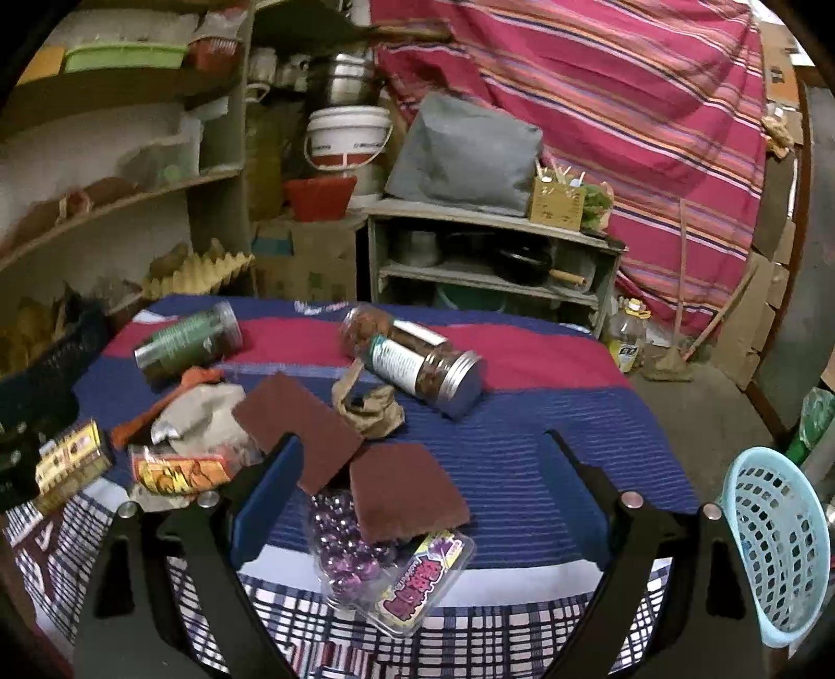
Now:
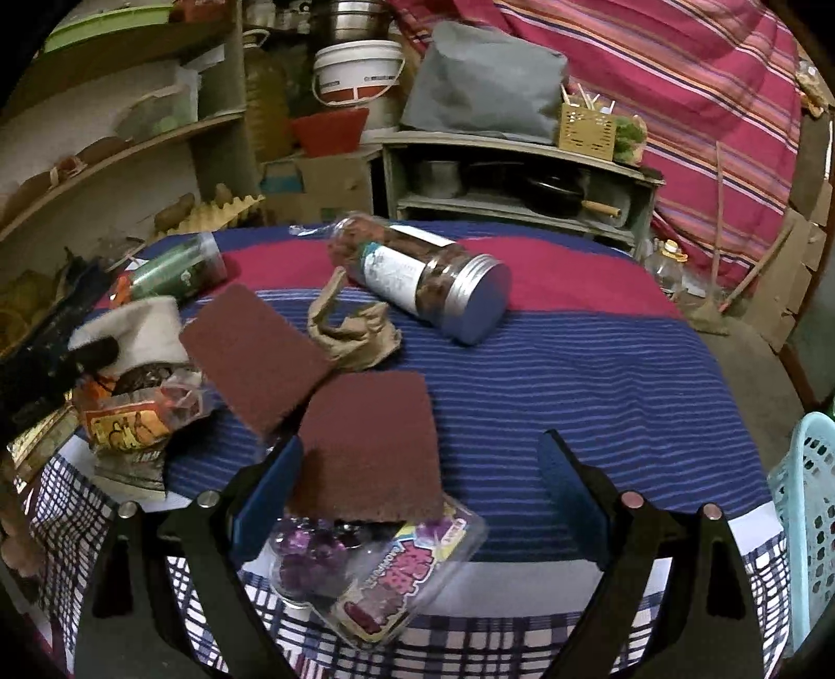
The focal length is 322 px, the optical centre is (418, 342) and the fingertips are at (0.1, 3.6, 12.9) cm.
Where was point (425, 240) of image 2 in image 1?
[423, 339]
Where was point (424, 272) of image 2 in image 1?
[423, 364]
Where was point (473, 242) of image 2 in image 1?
[457, 329]
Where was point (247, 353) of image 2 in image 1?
[295, 427]
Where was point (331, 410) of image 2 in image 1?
[364, 470]
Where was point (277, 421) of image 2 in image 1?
[325, 481]
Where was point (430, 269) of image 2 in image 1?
[428, 362]
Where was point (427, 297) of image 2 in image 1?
[424, 383]
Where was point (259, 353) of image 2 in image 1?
[305, 428]
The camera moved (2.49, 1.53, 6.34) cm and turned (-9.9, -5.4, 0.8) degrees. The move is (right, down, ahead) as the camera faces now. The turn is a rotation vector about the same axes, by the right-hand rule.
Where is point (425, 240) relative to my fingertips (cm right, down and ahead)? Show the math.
Match in image 1: (423, 339)
Lens distortion: too large to triangulate
Depth by eye ≈ 20.6 cm
Right of the camera ≈ 0.5 cm
Down from the camera ≈ -6.8 cm
From the fingertips = (right, down, depth) - fingertips = (0.5, -6.8, 20.6) - (0.1, 3.6, 12.9) = (0.4, -10.4, 7.7) cm
Would the fingertips close on that exact spot? no
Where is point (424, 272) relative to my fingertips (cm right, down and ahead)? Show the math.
Match in image 1: (423, 364)
Lens distortion: small
Corrected for the turn = (423, 364) rotated by (9.9, 5.4, -0.8) degrees = (454, 308)
Parallax in y = 308 - 272 = 36 px
Pixels from centre = 308 - 342 = -34 px
Depth = (focal length · move down - pixels from centre · move ahead) / parallax = (322 · 1.53 - (-34) · 6.34) / 36 = (492.66 - (-215.56)) / 36 = 708.22 / 36 = 19.7 cm
Right of the camera = (x - centre x) · depth / focal length = (424 - 418) · 19.7 / 322 = 0.4 cm
Down from the camera = (y - centre y) · depth / focal length = (272 - 342) · 19.7 / 322 = -4.3 cm
From the fingertips = (right, down, depth) - fingertips = (0.4, -4.3, 19.7) - (0.1, 3.6, 12.9) = (0.3, -7.9, 6.8) cm
Would the fingertips close on that exact spot? no
